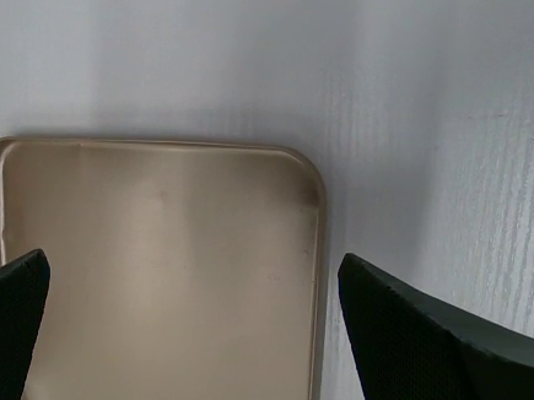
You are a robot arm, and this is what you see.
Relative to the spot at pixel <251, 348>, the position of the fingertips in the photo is higher.
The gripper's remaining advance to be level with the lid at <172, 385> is 6 mm.
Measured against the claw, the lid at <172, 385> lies left.
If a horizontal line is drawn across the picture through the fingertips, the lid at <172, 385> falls below it.
